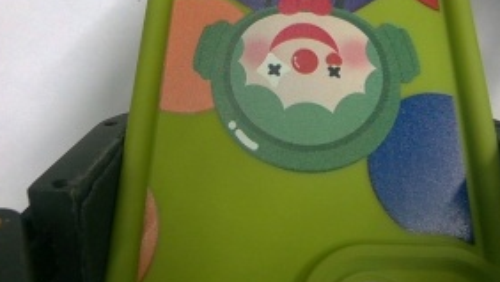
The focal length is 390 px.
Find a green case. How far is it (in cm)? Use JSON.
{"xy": [312, 195], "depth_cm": 6.9}
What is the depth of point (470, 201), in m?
0.068
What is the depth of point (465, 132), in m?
0.072
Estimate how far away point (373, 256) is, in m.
0.065
